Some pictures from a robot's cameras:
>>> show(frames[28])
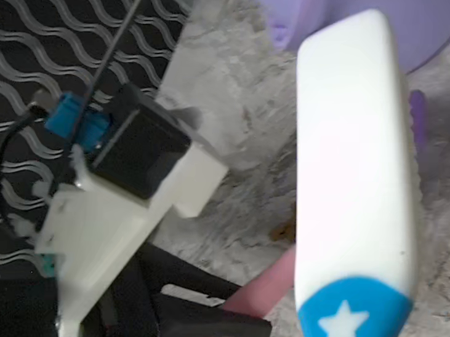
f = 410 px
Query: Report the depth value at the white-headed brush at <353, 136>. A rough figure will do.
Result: It's 11 centimeters away.
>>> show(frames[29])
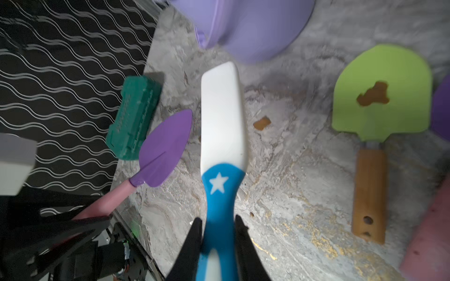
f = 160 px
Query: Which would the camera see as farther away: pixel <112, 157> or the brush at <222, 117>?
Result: Looks like pixel <112, 157>.
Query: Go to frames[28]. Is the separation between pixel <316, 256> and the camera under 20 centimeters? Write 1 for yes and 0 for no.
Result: 1
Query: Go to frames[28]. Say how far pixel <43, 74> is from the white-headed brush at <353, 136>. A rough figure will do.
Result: About 74 centimeters apart.
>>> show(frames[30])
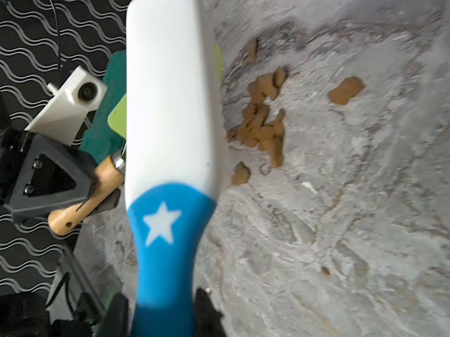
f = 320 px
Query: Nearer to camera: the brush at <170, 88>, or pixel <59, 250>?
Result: The closer one is the brush at <170, 88>.
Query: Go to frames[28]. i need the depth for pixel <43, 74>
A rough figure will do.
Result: The camera is 77 centimeters from pixel <43, 74>.
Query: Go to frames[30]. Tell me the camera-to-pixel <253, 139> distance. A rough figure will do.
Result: Somewhere near 34 centimeters.
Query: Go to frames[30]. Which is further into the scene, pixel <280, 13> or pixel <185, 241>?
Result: Probably pixel <280, 13>.
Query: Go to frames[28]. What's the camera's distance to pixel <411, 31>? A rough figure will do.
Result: Roughly 32 centimeters.
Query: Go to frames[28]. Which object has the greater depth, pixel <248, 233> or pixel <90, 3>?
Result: Pixel <90, 3> is the more distant one.
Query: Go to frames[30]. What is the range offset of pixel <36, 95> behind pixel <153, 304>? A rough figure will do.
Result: Pixel <36, 95> is 54 centimeters farther back.
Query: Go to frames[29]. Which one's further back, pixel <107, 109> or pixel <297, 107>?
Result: Pixel <107, 109>, I'd say.
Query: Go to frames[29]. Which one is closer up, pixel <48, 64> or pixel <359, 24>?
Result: Pretty sure it's pixel <359, 24>.
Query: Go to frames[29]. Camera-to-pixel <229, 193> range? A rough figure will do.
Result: Approximately 9 centimeters.
